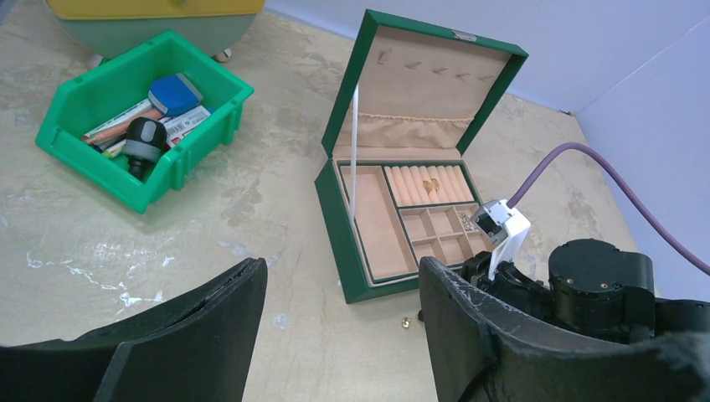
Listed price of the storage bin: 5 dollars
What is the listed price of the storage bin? 5 dollars
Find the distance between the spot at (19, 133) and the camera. Roughly 36.8 cm.
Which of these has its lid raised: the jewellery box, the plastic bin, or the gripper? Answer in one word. Box
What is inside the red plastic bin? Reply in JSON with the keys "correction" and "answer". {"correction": "The plastic bin is green, not red.", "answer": "Several small items, including a blue object and a black object"}
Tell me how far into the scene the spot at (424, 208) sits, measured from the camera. 47.7 cm, roughly.
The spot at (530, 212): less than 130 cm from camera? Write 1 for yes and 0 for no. 1
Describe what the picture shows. Two dark gripper fingers reach over a pale, worn surface that holds an open jewellery box and a plastic bin of assorted items, with another robotic device on the right.
